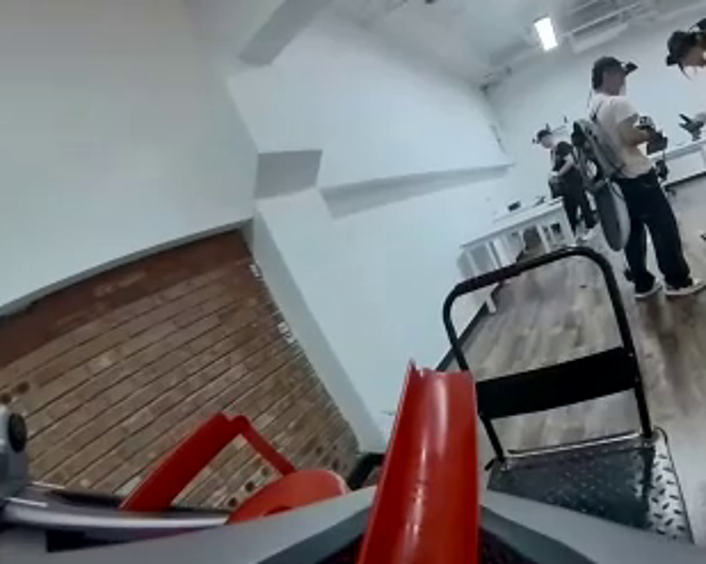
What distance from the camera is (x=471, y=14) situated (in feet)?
11.460

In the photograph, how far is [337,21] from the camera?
2.681 metres

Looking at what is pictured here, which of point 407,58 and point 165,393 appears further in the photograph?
point 407,58

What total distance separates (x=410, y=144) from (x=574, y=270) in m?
2.011

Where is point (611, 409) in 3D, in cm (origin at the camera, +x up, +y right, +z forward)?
(-52.8, 106.4, 110.7)

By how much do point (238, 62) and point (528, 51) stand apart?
545.8 centimetres

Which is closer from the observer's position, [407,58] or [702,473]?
[702,473]

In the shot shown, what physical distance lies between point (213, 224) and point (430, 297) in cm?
167.7

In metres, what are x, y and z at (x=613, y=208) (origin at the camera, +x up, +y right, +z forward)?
(0.505, 1.599, 1.751)

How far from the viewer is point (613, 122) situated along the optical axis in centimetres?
159.4

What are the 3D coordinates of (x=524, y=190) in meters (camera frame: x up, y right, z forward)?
(1.666, 2.921, 5.430)

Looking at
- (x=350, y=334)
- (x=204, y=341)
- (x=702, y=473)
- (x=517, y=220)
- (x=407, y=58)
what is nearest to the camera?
(x=702, y=473)

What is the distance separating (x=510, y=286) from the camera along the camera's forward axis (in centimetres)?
353.7

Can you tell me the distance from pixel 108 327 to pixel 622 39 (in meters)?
6.778

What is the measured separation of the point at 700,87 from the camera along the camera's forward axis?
3087mm

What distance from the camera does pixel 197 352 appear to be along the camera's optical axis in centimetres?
131.0

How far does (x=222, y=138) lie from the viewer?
4.832 ft

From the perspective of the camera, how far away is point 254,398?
4.587ft

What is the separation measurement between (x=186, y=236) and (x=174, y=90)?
67.1cm

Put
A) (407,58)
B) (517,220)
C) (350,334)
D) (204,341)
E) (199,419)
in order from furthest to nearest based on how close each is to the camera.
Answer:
(407,58) > (517,220) > (350,334) > (204,341) > (199,419)

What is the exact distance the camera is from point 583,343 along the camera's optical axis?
1.697 meters

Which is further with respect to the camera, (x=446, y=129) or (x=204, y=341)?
(x=446, y=129)

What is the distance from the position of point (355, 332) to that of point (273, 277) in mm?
464
